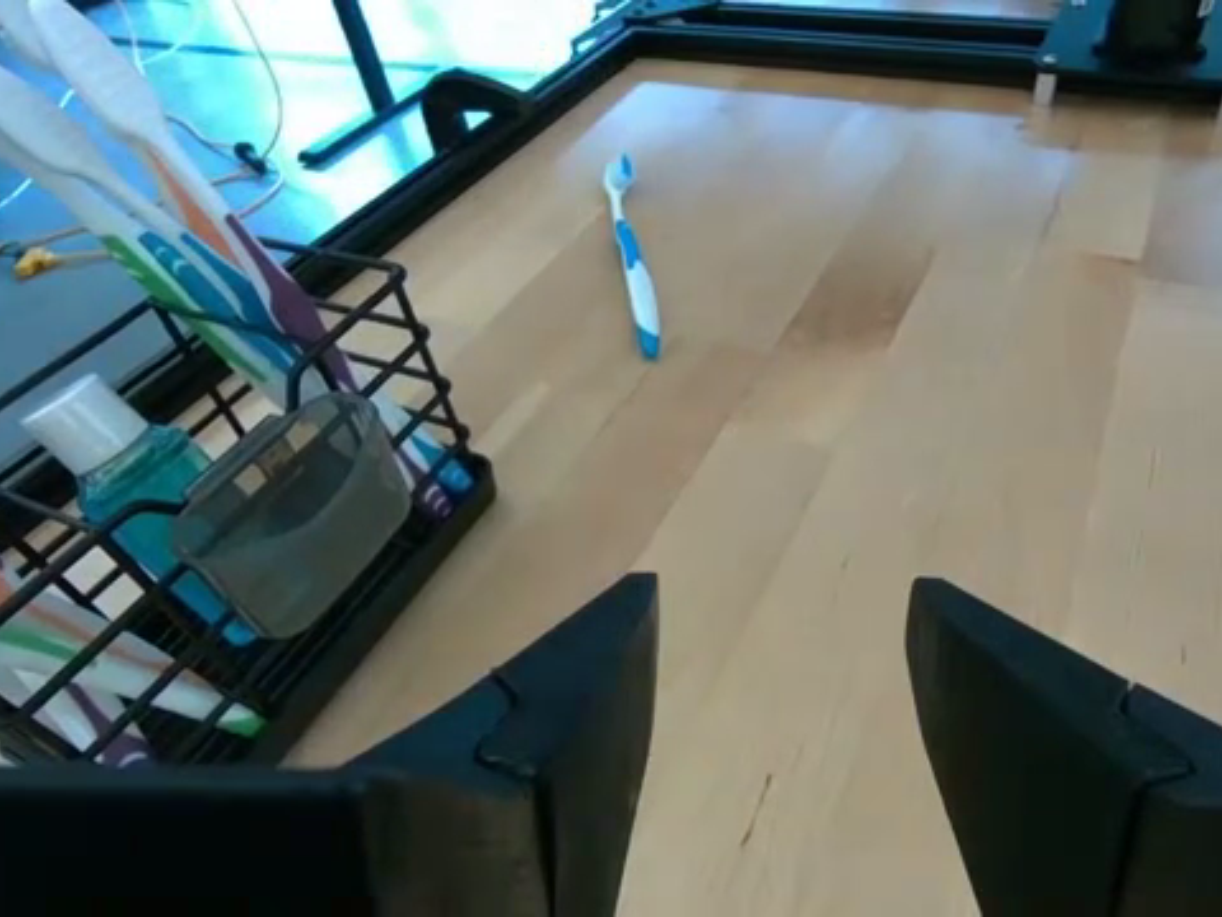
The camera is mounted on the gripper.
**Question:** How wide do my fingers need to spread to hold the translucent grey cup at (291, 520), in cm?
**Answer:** 6.2 cm

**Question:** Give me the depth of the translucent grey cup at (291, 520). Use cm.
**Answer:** 21.7 cm

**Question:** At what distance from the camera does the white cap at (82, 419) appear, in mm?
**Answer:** 229 mm

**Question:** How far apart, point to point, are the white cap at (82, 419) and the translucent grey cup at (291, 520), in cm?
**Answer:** 7.1 cm

